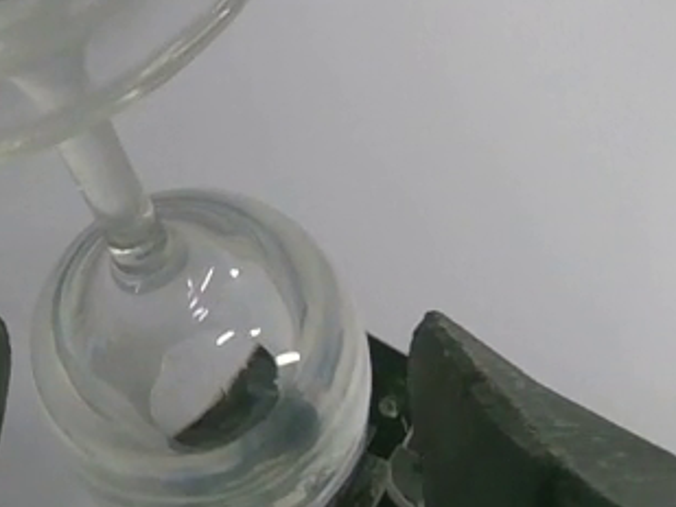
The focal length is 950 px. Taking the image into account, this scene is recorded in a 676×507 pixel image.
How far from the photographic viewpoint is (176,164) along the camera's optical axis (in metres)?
0.629

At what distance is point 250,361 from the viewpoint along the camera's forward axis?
0.573 ft

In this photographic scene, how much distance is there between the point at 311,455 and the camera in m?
0.190

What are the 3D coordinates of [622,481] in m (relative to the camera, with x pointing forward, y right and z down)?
(0.086, 0.025, 0.020)

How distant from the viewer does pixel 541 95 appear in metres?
0.641

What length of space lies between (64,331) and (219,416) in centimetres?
3.3

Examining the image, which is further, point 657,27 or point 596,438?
point 657,27

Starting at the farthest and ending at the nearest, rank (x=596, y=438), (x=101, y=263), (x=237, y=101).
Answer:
(x=237, y=101) > (x=101, y=263) > (x=596, y=438)

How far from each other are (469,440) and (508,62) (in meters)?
0.555

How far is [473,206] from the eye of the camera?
2.115ft

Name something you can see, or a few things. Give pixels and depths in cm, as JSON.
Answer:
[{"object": "bowl", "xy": [195, 390], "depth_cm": 17.2}]

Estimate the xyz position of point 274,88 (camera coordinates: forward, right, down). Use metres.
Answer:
(0.627, -0.043, -0.110)

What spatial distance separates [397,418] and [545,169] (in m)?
0.338

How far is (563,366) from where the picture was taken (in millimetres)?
660

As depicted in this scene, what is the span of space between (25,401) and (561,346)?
36.9 centimetres

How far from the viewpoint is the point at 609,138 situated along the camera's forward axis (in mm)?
647

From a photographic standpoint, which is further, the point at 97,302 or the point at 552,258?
the point at 552,258

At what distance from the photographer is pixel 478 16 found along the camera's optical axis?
0.632 metres
